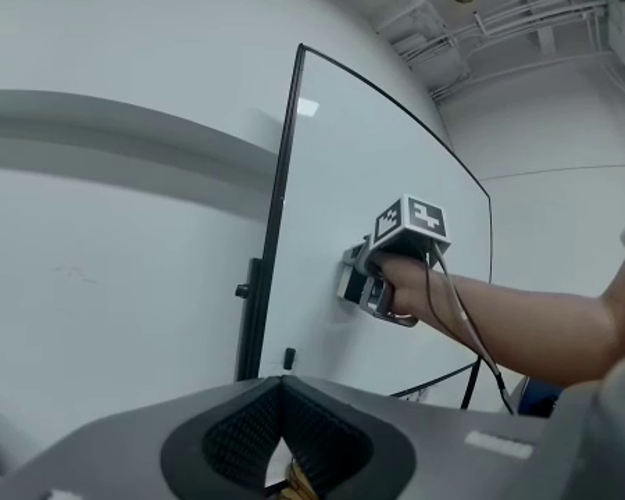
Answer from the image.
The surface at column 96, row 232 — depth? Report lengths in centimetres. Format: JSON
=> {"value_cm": 37.4}
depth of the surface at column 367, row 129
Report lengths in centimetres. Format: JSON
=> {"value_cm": 51.7}
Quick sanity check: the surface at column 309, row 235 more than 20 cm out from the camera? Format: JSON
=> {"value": true}
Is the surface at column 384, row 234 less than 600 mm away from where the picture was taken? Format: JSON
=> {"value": true}
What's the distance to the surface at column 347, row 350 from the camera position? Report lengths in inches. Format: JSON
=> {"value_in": 16.8}
